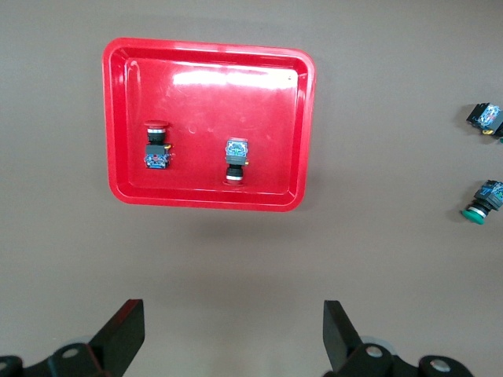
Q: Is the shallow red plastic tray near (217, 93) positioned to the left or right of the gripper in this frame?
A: Left
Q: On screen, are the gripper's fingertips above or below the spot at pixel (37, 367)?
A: Above
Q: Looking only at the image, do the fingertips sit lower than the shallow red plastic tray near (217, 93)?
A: Yes
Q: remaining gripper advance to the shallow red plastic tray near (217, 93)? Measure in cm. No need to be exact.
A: 36cm
